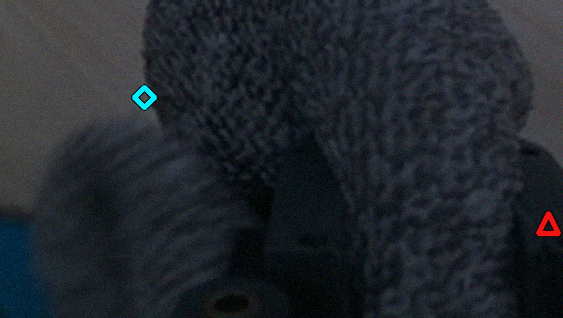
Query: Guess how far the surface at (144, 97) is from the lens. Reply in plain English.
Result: 0.230 metres.
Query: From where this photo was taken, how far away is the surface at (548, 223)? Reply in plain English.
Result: Roughly 0.074 metres.
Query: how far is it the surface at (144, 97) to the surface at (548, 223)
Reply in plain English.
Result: They're about 0.174 metres apart.
